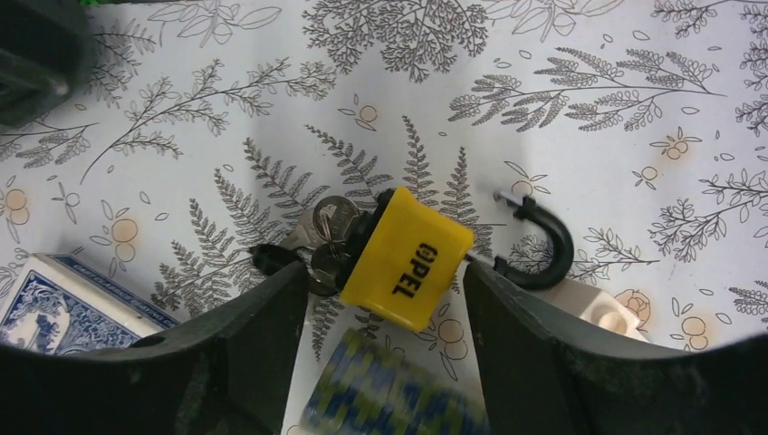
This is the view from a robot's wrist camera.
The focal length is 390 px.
Q: how far to the silver key at [302, 237] from the fingertips
Measure in meters. A rough figure will do. Reply in plain English.
A: Straight-line range from the fingertips to the silver key at [302, 237]: 0.04 m.
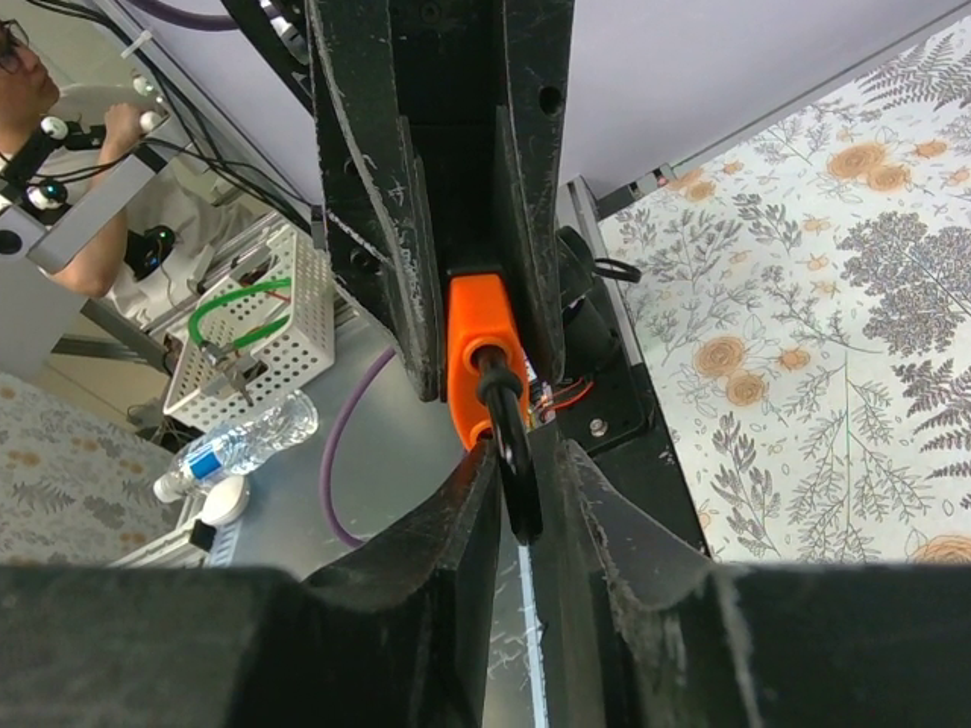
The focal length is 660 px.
Q: how far to the orange lock from the fingertips
Measure in meters. A rough figure will do. Reply in plain English.
A: Straight-line range from the fingertips to the orange lock: 0.03 m.
